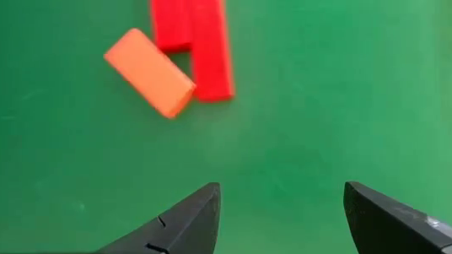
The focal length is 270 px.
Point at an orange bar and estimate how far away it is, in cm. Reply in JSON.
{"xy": [150, 72], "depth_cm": 20.7}
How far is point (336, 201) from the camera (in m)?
0.222
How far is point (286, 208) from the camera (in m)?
0.221
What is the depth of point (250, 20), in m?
0.230
